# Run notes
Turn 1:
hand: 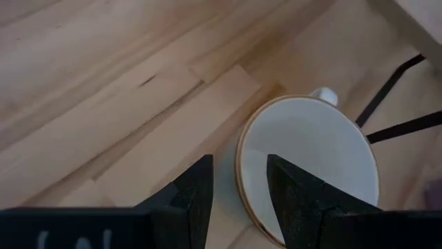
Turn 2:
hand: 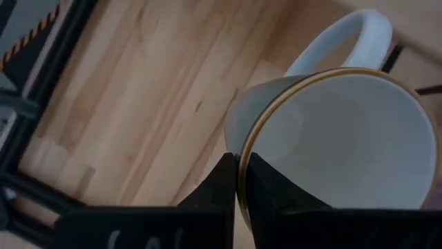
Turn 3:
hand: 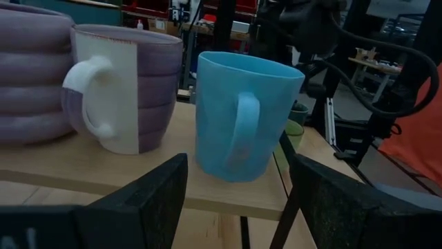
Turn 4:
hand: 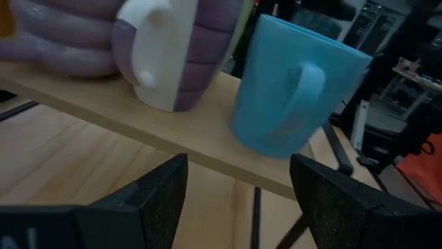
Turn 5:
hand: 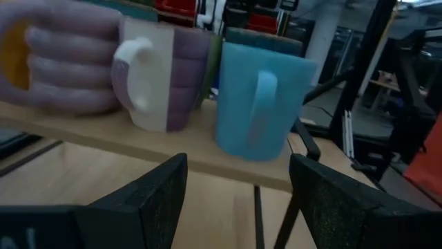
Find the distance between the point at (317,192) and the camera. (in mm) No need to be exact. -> ~83mm
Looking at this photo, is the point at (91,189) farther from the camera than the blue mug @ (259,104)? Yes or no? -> yes
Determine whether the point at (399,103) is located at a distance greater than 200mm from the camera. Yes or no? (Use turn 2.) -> no
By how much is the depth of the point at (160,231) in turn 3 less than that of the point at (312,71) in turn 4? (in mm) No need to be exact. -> 54mm
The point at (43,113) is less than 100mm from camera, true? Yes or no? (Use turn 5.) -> no
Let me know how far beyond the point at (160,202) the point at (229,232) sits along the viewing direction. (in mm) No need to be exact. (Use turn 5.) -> ~237mm
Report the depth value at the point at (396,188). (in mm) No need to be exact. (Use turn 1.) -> ~283mm
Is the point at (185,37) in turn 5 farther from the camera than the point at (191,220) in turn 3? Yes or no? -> no
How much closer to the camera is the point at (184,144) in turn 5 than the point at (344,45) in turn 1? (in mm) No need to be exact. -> 113mm
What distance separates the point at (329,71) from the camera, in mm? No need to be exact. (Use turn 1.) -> ~311mm
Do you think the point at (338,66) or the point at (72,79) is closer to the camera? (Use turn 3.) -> the point at (72,79)
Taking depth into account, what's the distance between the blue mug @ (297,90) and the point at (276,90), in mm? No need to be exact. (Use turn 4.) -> ~31mm
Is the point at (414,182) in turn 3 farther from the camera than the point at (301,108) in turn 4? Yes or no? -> yes
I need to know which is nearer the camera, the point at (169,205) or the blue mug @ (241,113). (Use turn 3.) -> the point at (169,205)
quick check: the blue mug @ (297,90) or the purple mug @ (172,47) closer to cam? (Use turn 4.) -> the blue mug
